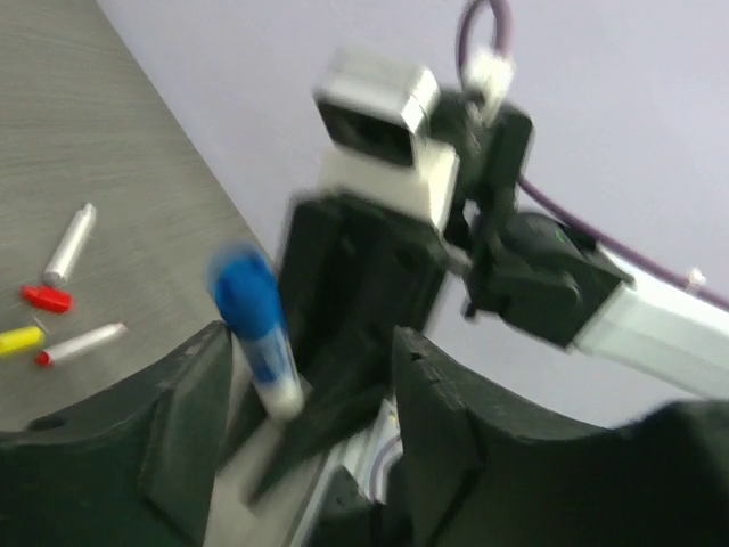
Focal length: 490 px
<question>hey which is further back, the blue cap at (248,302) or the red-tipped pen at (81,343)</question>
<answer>The red-tipped pen.</answer>
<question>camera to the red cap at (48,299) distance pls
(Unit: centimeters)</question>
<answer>33.2 cm.</answer>
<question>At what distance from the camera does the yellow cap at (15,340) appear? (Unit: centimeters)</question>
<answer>29.9 cm.</answer>
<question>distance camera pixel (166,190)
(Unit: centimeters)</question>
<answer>55.3 cm.</answer>
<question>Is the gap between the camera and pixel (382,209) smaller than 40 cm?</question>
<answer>Yes.</answer>
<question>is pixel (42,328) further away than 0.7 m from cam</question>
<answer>No.</answer>
